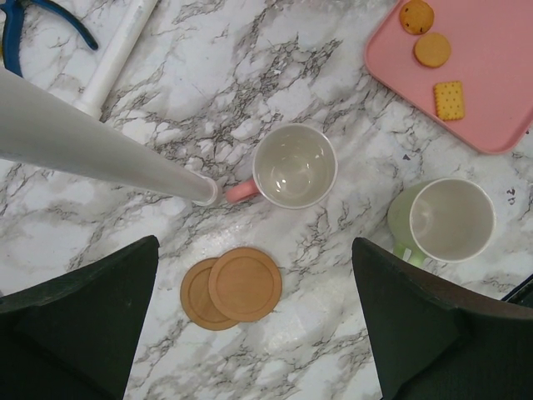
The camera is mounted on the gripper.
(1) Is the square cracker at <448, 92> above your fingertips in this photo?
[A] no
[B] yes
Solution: [B] yes
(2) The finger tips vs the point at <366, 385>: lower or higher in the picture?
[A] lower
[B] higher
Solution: [B] higher
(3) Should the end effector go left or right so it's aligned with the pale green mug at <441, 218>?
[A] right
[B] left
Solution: [A] right
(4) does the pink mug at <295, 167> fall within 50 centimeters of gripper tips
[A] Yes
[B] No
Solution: [A] Yes
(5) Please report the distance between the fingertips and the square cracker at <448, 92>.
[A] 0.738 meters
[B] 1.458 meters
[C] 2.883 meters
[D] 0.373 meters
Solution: [D] 0.373 meters
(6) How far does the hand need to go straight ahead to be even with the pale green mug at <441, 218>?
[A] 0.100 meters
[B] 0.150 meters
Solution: [B] 0.150 meters
